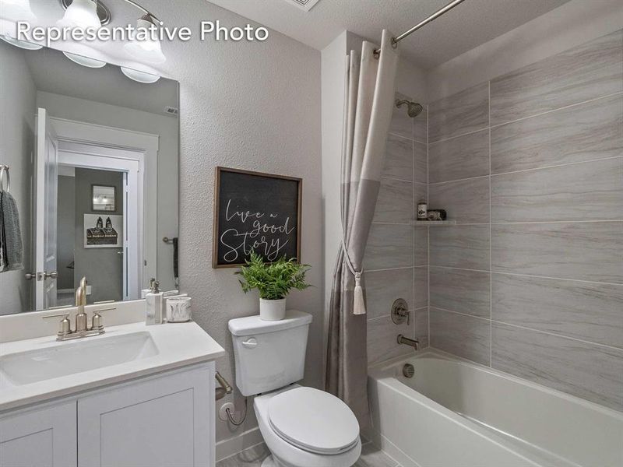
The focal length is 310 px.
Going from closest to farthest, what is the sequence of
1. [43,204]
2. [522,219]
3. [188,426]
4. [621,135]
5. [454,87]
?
[188,426]
[43,204]
[621,135]
[522,219]
[454,87]

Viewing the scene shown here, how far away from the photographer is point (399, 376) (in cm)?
196

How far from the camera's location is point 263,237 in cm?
177

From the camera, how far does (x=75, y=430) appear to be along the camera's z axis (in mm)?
865

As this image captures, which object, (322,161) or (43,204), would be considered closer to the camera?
(43,204)

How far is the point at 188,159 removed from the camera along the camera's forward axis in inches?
61.2

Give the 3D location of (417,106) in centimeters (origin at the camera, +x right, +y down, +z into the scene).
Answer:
(70, -85, 205)

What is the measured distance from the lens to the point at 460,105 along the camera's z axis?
2.11m

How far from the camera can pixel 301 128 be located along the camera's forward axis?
193 cm

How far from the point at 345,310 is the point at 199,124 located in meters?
1.25

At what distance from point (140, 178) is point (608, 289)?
2.29 m

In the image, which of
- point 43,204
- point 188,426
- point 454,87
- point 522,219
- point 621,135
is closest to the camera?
point 188,426

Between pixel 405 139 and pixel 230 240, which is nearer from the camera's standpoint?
pixel 230 240

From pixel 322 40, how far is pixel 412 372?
218cm

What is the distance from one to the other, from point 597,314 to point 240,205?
1890 mm

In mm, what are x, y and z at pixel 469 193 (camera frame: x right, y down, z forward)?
(1050, -267, 2053)

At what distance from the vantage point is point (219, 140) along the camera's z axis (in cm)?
165

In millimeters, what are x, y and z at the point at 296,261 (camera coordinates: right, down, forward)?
(-93, 169, 1883)

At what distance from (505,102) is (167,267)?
7.02 feet

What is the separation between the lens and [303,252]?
1.93 meters

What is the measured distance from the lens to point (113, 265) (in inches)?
54.2

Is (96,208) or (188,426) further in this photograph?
(96,208)

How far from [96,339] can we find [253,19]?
1.77 m
